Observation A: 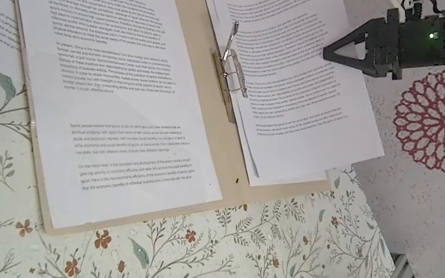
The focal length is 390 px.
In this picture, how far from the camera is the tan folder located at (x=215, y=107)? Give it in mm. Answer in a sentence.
The camera is separated from the tan folder located at (x=215, y=107) by 513 millimetres.
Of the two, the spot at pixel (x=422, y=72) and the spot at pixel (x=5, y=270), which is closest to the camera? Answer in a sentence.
The nearer to the camera, of the spot at pixel (x=422, y=72) and the spot at pixel (x=5, y=270), is the spot at pixel (x=5, y=270).
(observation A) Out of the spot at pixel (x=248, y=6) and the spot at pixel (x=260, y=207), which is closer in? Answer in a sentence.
Between the spot at pixel (x=248, y=6) and the spot at pixel (x=260, y=207), the lens is nearest to the spot at pixel (x=260, y=207).
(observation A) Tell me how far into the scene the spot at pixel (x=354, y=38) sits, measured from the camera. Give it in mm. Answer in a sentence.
The spot at pixel (x=354, y=38) has a depth from the camera of 545 millimetres.
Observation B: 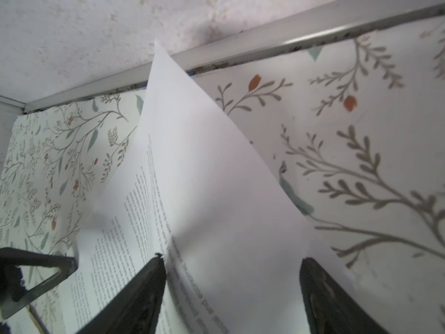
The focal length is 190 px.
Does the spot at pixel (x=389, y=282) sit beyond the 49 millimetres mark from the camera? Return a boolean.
True
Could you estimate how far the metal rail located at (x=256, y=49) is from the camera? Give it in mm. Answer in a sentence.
The metal rail located at (x=256, y=49) has a depth from the camera of 139 millimetres.
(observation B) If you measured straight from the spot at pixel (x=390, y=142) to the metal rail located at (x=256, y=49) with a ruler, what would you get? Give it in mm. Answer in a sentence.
The actual distance between the spot at pixel (x=390, y=142) and the metal rail located at (x=256, y=49) is close to 106 millimetres.
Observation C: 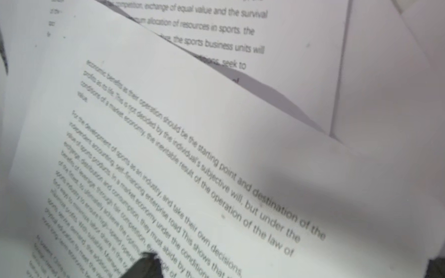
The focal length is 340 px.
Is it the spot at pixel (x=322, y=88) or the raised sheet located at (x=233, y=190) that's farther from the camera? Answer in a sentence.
Ranking the spot at pixel (x=322, y=88) and the raised sheet located at (x=233, y=190) by depth, the farther comes out as the raised sheet located at (x=233, y=190).
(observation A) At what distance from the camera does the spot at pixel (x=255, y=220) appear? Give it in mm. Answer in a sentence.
The distance between the lens and the spot at pixel (x=255, y=220) is 498 millimetres.
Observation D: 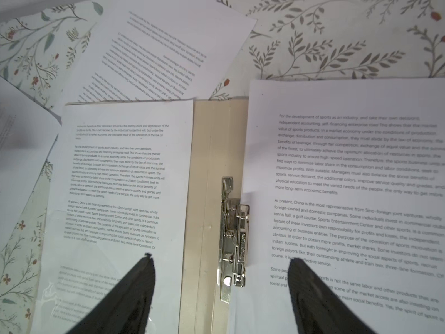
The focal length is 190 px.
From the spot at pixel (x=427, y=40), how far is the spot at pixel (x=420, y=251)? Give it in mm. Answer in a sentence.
Between the spot at pixel (x=427, y=40) and the spot at pixel (x=420, y=251), the distance is 187 millimetres.
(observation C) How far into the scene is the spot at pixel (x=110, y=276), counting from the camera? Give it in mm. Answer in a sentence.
Seen from the camera, the spot at pixel (x=110, y=276) lies at a depth of 183 millimetres.
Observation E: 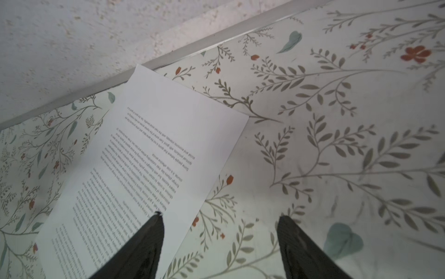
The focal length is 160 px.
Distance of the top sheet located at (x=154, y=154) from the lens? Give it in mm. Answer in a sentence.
The top sheet located at (x=154, y=154) appears at a camera distance of 191 millimetres.
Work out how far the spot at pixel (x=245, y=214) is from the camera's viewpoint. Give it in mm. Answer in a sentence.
The spot at pixel (x=245, y=214) lies at roughly 135 millimetres from the camera.
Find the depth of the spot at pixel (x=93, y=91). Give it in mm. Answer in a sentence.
The camera is separated from the spot at pixel (x=93, y=91) by 296 millimetres.
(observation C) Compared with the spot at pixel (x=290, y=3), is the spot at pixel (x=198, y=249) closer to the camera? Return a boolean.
False
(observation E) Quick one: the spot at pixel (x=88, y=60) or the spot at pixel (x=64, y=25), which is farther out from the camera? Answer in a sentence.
For the spot at pixel (x=64, y=25) versus the spot at pixel (x=88, y=60), the deeper object is the spot at pixel (x=88, y=60).
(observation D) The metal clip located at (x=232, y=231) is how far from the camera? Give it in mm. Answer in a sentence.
Measured from the camera, the metal clip located at (x=232, y=231) is 198 millimetres away.
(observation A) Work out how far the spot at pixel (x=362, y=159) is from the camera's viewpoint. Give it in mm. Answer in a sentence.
From the look of it, the spot at pixel (x=362, y=159) is 552 millimetres from the camera.
